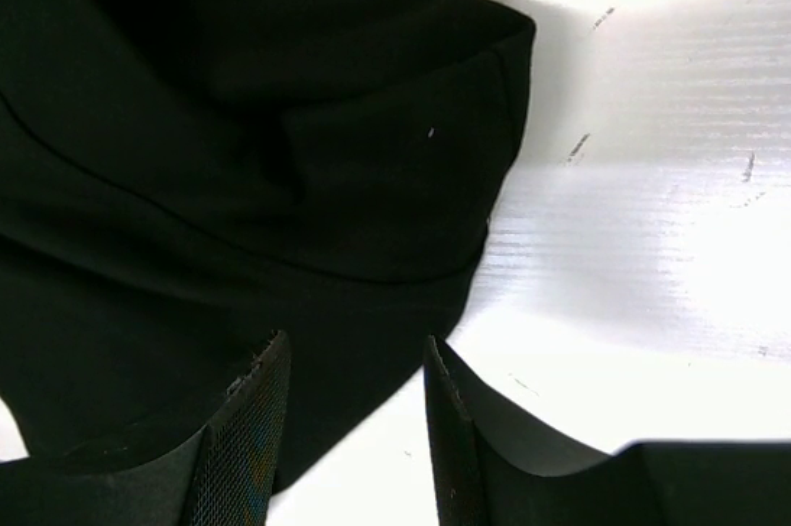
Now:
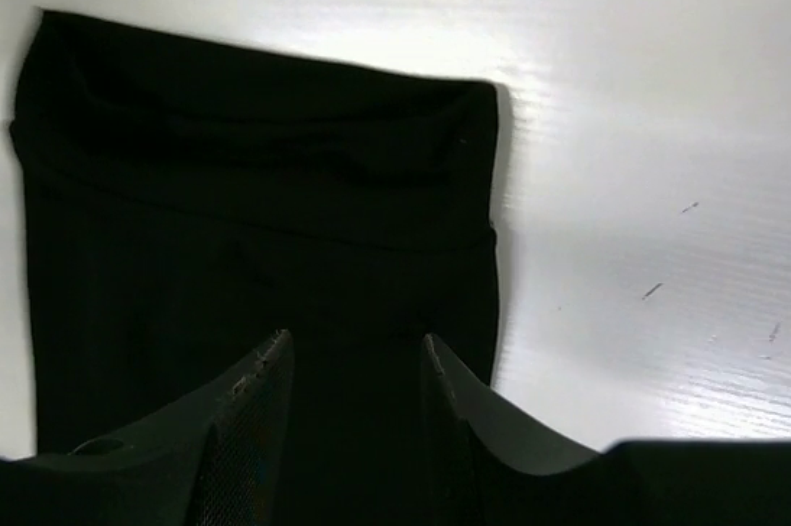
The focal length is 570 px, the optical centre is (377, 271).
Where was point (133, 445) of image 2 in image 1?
on the gripper
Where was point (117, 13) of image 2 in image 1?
out of view
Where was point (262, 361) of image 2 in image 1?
on the gripper
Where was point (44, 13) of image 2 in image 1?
out of view
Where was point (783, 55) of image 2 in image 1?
out of view
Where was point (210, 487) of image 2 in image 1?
on the gripper
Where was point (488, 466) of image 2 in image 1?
on the gripper
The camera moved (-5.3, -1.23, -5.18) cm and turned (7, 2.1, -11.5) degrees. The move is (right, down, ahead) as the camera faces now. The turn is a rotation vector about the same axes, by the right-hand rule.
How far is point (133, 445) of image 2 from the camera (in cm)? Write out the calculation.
In image 1: it moves with the camera, so can't triangulate
Depth by eye ≈ 7.6 cm
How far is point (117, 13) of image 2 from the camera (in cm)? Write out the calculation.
In image 1: out of view, so can't triangulate
Depth by eye ≈ 28.4 cm
